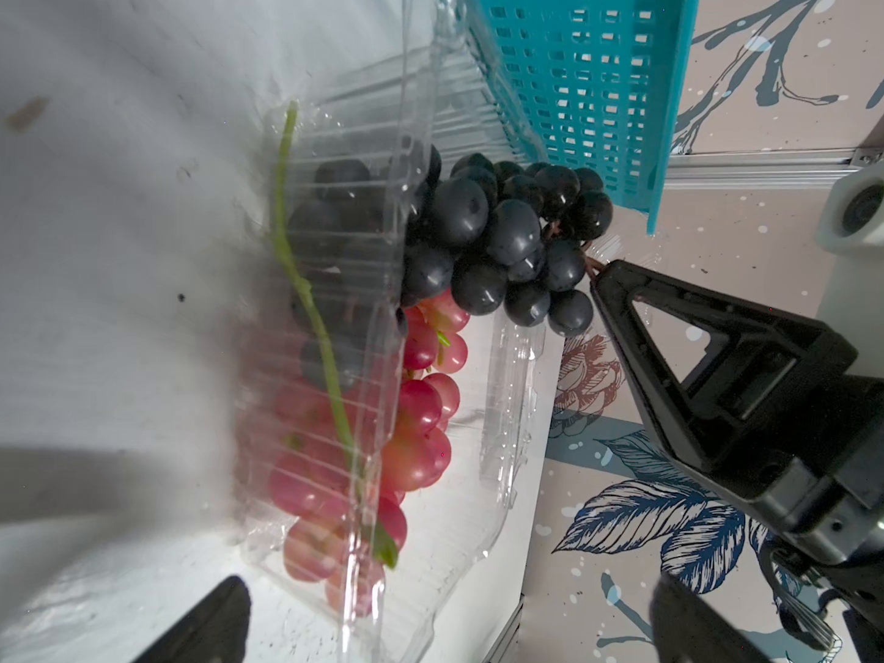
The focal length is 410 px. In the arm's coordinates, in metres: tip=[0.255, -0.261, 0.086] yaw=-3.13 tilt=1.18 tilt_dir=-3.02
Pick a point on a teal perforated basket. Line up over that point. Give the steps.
Teal perforated basket: at (593, 59)
Spot straight below the gripper: (224, 506)
Error right in the image ≈ 0.181 m
Error up in the image ≈ 0.137 m
Image right, in the arm's axes = (cos(yaw), sin(yaw)) = (cos(-3.13), sin(-3.13)) = (-1.000, -0.012)
Image up, in the arm's axes = (-sin(yaw), cos(yaw)) = (0.012, -1.000)
Move = error right * image right + error up * image up = 0.181 * (-1.000, -0.012) + 0.137 * (0.012, -1.000) = (-0.179, -0.139) m
New position = tip + move = (0.255, -0.261) + (-0.179, -0.139) = (0.076, -0.400) m
Length of the move = sqrt((-0.179)^2 + (-0.139)^2) = 0.227 m
Lined up before the move (within 0.02 m)? 0.227 >= 0.02, so no
